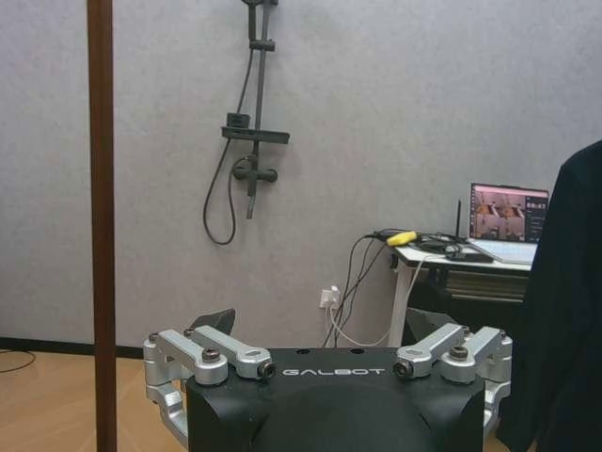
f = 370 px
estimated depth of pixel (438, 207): 1.66 m
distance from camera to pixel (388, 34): 1.52 m
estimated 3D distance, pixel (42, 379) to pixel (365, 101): 1.81 m
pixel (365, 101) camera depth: 1.57 m
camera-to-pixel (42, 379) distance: 1.56 m
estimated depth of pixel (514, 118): 1.59 m
